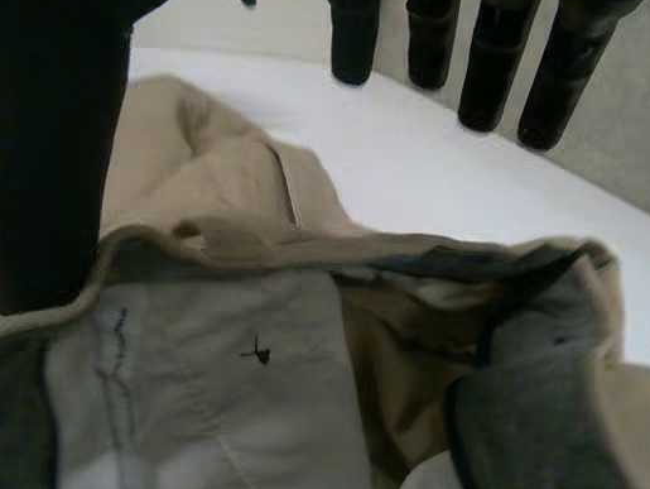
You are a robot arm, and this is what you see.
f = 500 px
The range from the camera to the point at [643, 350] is 12.7in.
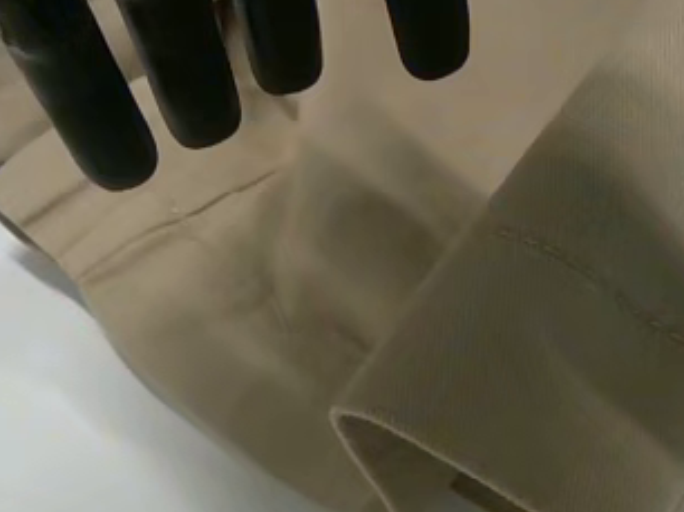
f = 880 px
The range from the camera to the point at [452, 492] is 6.6in.
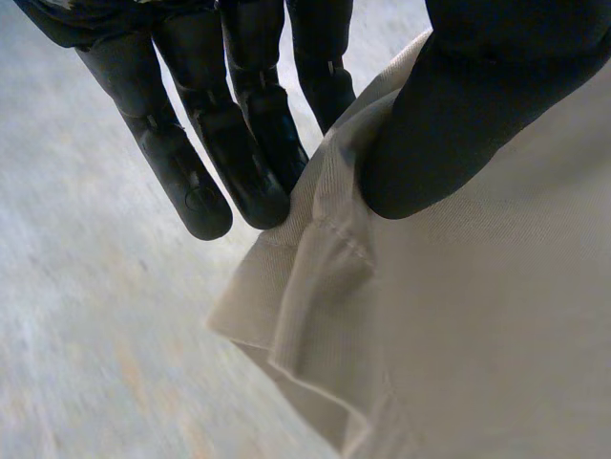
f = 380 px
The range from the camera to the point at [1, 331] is 22.2in.
